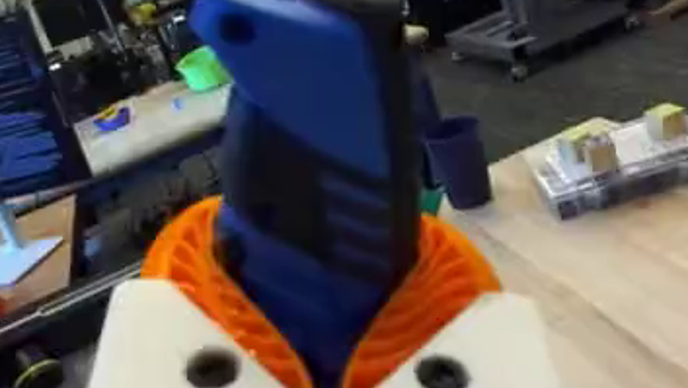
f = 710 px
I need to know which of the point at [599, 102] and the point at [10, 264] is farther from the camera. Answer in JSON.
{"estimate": "point at [599, 102]"}

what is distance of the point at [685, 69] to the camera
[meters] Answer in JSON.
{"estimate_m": 3.03}

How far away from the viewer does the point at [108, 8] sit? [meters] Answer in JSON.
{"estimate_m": 3.55}

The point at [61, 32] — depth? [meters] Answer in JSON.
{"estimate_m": 3.53}

